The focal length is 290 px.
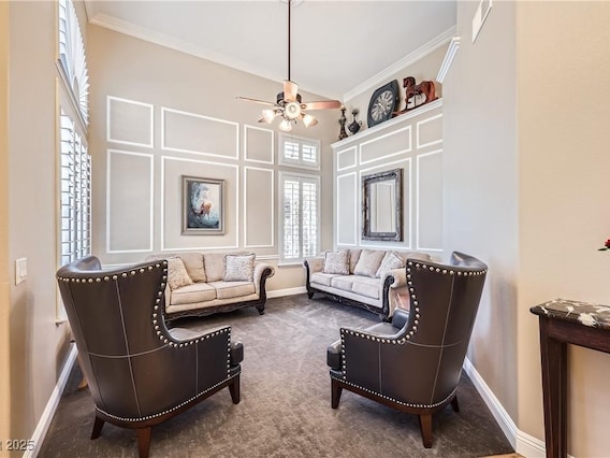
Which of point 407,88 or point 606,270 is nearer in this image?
point 606,270

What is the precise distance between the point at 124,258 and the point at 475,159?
4.81 m

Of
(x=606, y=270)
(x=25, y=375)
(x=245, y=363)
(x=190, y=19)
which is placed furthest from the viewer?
(x=190, y=19)

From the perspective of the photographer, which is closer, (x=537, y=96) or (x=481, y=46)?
(x=537, y=96)

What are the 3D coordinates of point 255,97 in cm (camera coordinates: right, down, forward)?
(-95, -252, 554)

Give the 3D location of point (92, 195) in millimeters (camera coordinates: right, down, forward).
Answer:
(-3037, -488, 4256)

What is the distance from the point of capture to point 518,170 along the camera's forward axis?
1715 mm

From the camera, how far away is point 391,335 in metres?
1.85

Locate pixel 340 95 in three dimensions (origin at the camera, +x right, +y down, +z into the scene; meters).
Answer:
(0.82, -3.00, 6.40)

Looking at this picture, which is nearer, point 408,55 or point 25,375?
point 25,375

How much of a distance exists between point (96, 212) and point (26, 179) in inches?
111

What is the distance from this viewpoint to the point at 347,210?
6095 mm

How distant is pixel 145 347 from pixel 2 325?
0.65 metres

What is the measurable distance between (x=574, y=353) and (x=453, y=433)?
916 mm

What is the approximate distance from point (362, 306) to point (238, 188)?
305 cm

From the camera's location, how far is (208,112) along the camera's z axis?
16.9 ft

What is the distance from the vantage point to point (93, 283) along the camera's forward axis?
1531 millimetres

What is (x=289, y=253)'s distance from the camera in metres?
5.90

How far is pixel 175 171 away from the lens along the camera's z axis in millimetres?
4866

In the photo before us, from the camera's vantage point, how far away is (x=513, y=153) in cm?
177

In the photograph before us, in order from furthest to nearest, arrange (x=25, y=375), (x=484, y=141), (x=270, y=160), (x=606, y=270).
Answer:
(x=270, y=160)
(x=484, y=141)
(x=25, y=375)
(x=606, y=270)

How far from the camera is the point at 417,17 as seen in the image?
397 centimetres

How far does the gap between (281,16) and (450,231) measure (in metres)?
3.67
